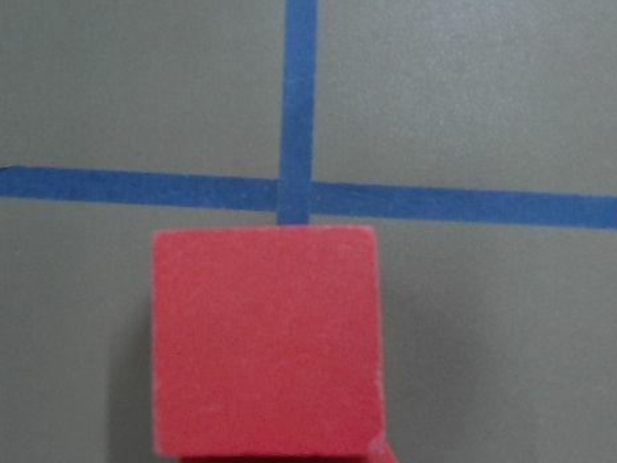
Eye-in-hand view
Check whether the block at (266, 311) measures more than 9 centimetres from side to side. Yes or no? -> No.
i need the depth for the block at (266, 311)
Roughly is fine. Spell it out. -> Thirteen centimetres.
